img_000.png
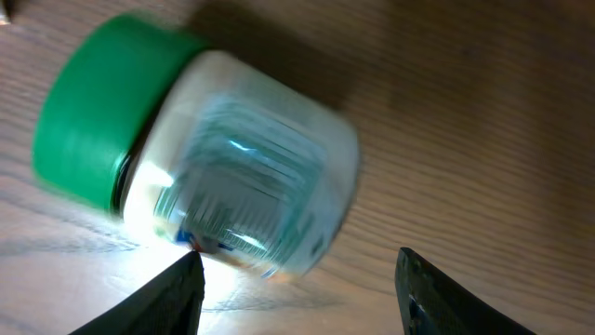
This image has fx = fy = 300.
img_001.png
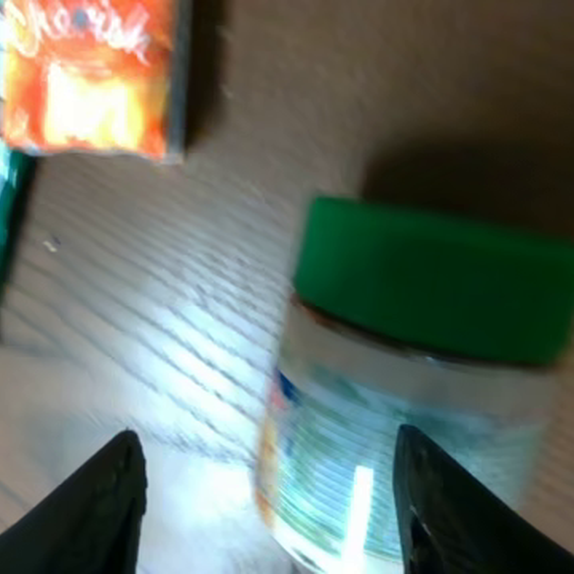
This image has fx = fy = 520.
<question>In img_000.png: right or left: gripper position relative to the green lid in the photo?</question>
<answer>right</answer>
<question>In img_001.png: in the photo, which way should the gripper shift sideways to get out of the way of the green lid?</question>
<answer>left</answer>
